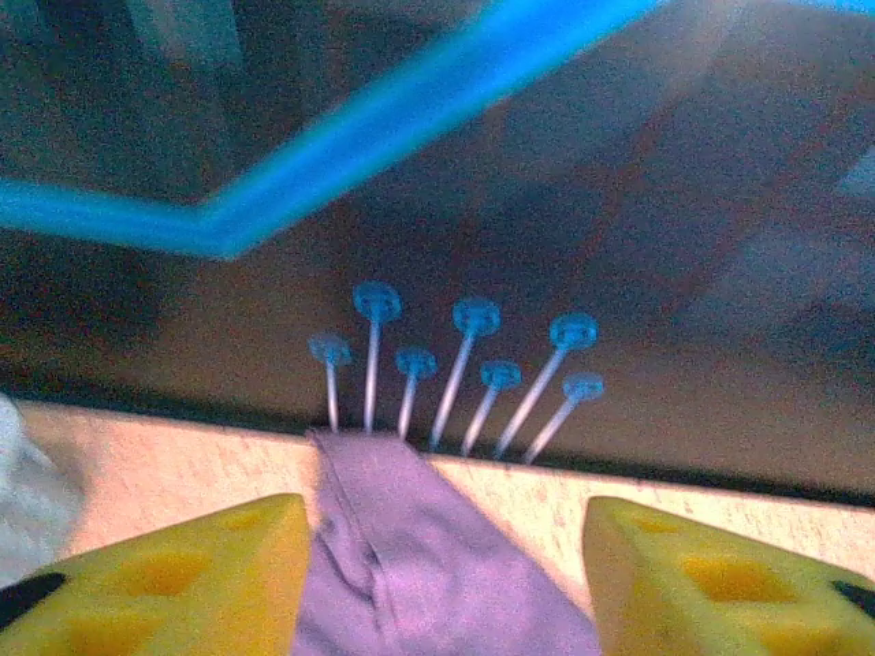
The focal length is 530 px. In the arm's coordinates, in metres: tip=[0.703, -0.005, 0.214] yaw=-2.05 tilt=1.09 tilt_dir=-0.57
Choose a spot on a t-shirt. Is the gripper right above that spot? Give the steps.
T-shirt: at (410, 547)
Going straight down, the gripper lands at: (377, 630)
Gap right in the picture ≈ 0.013 m
Gap up in the picture ≈ 0.037 m
Picture right, in the arm's axes = (cos(yaw), sin(yaw)) = (cos(-2.05), sin(-2.05)) = (-0.461, -0.887)
Picture up, in the arm's axes = (-sin(yaw), cos(yaw)) = (0.887, -0.461)
Move = gap right × picture right + gap up × picture up = 0.013 × (-0.461, -0.887) + 0.037 × (0.887, -0.461) = (0.027, -0.029) m
Goal = tip + move = (0.703, -0.005) + (0.027, -0.029) = (0.730, -0.034) m
Distance to move = √(0.027² + (-0.029)²) = 0.040 m
Lined up (within 0.02 m)? 0.040 ≥ 0.02, so no
